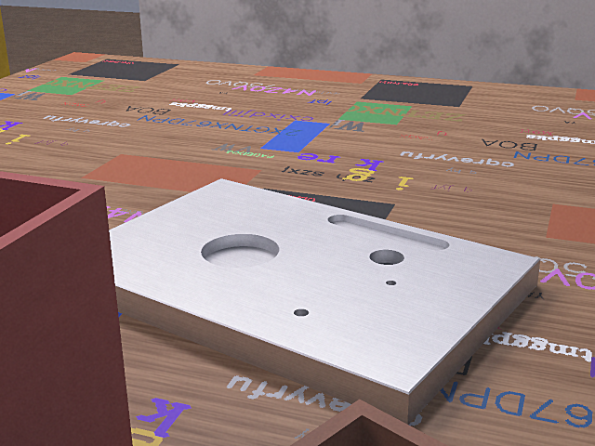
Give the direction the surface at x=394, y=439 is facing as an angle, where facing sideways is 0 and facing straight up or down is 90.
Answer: 0°
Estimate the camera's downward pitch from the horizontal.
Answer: 24°
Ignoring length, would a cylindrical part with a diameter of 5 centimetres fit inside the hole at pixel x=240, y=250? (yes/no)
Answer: No
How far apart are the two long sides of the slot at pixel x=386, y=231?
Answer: 1 centimetre
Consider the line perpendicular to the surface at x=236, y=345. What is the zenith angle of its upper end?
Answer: 90°
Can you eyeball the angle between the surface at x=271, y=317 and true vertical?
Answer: 90°
